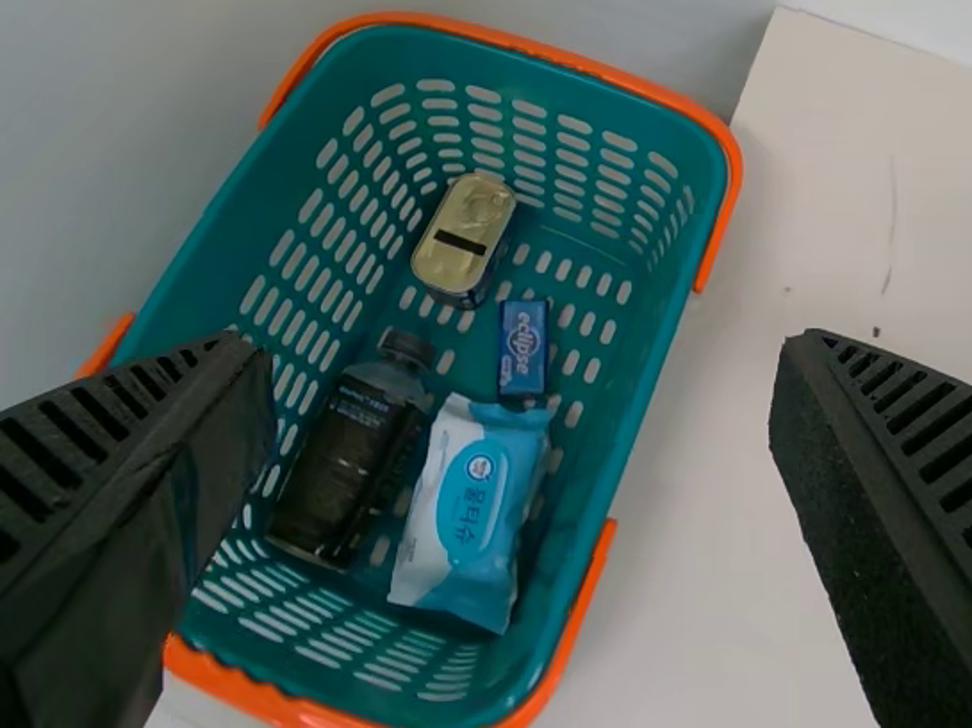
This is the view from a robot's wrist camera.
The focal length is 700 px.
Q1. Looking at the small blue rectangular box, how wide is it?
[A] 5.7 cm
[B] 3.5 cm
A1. B

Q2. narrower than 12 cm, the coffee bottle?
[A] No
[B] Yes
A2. B

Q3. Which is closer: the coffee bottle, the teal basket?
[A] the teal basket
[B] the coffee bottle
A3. A

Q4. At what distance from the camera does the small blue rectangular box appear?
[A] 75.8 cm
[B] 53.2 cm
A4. B

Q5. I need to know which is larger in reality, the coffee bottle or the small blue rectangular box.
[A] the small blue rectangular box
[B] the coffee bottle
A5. B

